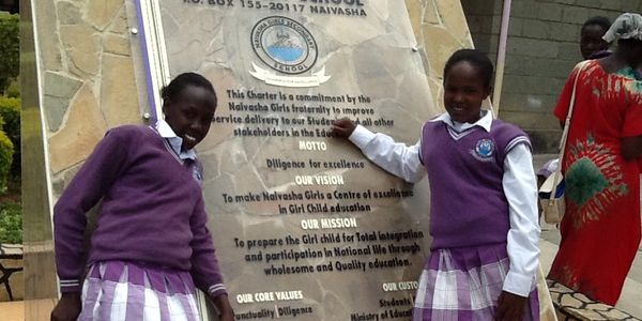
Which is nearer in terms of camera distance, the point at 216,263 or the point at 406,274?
the point at 216,263

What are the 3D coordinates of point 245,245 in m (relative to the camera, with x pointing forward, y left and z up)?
(2.71, 0.30, -0.34)

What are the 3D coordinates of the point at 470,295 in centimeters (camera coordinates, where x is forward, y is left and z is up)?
(257, -56, -51)

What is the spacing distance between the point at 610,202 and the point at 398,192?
1436 millimetres

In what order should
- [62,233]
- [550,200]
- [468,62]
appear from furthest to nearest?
[550,200] → [468,62] → [62,233]

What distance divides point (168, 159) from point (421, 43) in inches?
71.3

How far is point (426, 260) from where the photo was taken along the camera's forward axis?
9.93 ft

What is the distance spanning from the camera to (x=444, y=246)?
8.60ft

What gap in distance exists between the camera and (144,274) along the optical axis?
2.19 meters

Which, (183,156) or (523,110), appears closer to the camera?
(183,156)

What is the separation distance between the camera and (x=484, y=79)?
8.38 ft

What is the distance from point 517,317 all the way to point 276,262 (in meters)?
0.94

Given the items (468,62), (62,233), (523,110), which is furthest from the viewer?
(523,110)

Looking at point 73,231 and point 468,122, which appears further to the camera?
point 468,122

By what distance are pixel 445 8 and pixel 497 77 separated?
0.83 m

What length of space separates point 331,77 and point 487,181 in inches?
37.6

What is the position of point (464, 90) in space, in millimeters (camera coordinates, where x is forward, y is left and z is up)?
(2564, -537, 261)

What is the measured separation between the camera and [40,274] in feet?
10.5

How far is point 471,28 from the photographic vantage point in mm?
9188

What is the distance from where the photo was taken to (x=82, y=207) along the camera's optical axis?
218 cm

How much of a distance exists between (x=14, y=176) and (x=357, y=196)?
5266mm

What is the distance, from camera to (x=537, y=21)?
960cm

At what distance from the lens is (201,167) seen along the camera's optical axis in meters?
2.63
